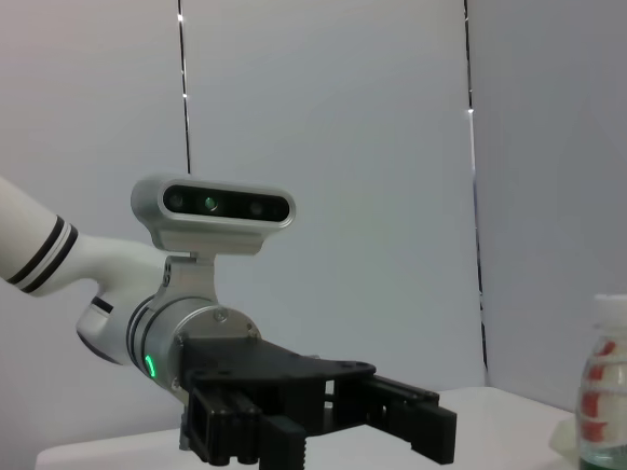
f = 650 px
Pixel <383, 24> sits nine hundred twenty-three millimetres from the camera.
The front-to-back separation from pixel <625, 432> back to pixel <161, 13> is four hundred sixty-five millimetres.
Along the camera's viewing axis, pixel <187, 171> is eight hundred forty-nine millimetres out.
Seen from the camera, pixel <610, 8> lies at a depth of seven hundred eleven millimetres.
